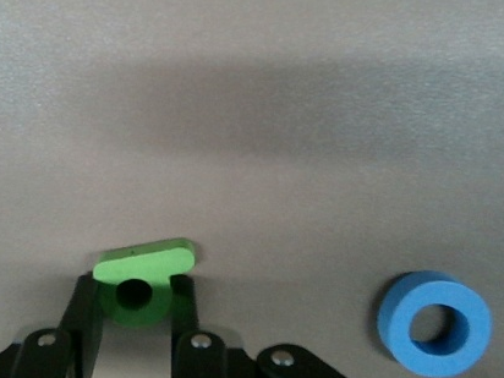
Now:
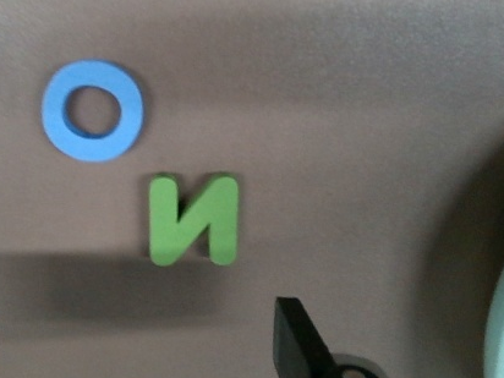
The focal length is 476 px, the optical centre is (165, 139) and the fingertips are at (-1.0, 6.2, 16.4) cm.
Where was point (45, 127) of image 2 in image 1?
[390, 340]
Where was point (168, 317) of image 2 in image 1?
out of view
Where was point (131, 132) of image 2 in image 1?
[476, 351]
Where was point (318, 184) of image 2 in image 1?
out of view
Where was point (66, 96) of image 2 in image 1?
[416, 312]
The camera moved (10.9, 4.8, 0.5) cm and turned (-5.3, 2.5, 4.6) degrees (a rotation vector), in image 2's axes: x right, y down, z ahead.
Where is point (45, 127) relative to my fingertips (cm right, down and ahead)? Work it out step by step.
In image 1: (390, 340)
Lens distortion: small
Corrected for the turn = (390, 340) rotated by (5.3, -2.5, -4.6) degrees = (371, 270)
Parallax in x = 371 - 45 = 326 px
Pixels from centre = 371 - 165 = 206 px
Depth = (focal length × move right - pixels from centre × move ahead) / parallax = (476 × 10.9 - 206 × 0.5) / 326 = (5188.4 - 103) / 326 = 5085.4 / 326 = 15.6 cm
Right of the camera = (x - centre x) × depth / focal length = (45 - 165) × 15.6 / 476 = -3.9 cm
Down from the camera = (y - centre y) × depth / focal length = (127 - 139) × 15.6 / 476 = -0.4 cm
From the fingertips = (right, down, depth) - fingertips = (-3.9, -0.4, 15.6) - (-1.0, 6.2, 16.4) = (-2.9, -6.6, -0.8) cm
Would the fingertips close on that exact spot? no
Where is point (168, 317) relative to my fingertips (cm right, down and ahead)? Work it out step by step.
In image 1: out of view, so can't triangulate
Estimated depth ≈ 17.5 cm
Right of the camera = (x - centre x) × depth / focal length = (168 - 165) × 17.5 / 476 = 0.1 cm
Down from the camera = (y - centre y) × depth / focal length = (317 - 139) × 17.5 / 476 = 6.5 cm
From the fingertips = (right, down, depth) - fingertips = (0.1, 6.5, 17.5) - (-1.0, 6.2, 16.4) = (1.1, 0.3, 1.1) cm
Would the fingertips close on that exact spot? maybe
